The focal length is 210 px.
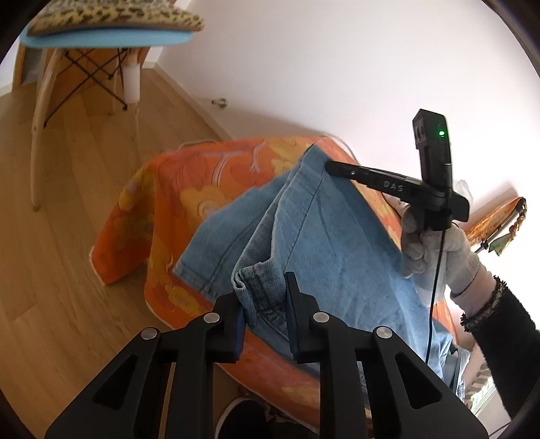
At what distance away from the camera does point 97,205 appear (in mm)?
385

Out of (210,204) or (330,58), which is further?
(330,58)

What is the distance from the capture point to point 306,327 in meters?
0.073

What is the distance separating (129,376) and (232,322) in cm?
4.8

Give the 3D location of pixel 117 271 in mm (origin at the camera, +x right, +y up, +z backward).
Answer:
(-271, -86, -303)

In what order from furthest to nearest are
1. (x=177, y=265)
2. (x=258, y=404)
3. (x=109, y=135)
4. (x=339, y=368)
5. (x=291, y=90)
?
(x=291, y=90) → (x=109, y=135) → (x=258, y=404) → (x=177, y=265) → (x=339, y=368)

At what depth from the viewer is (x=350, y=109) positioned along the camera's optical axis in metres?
0.559

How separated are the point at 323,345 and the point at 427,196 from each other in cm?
17.1

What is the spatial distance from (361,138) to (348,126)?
0.057m

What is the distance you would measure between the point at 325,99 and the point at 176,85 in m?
0.798

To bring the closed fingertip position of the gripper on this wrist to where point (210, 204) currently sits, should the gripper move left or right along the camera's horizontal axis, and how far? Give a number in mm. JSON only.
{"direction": "left", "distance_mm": 45}

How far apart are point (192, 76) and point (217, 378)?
1175 mm

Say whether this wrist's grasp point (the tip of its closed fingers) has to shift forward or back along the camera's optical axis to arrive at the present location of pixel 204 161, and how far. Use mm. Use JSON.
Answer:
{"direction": "forward", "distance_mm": 60}

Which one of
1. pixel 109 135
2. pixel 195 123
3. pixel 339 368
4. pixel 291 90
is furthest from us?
pixel 195 123

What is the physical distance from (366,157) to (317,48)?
422mm

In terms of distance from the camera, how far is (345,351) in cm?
5.6

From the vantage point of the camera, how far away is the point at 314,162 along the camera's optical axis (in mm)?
225

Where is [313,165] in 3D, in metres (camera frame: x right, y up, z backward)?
(0.052, 0.065, -0.222)

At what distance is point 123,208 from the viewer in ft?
0.625

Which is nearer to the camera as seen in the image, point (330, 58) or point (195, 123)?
point (330, 58)

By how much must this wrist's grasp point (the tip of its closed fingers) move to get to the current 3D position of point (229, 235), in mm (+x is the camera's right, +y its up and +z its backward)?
(-27, 27, -22)

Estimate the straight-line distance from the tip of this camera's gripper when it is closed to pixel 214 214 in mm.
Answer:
65

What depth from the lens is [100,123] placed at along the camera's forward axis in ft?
1.607

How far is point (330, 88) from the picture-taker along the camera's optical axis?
558 millimetres

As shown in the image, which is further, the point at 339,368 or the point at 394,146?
the point at 394,146

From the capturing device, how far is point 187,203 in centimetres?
15.4

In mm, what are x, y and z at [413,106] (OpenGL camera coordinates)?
(453, 362, -447)
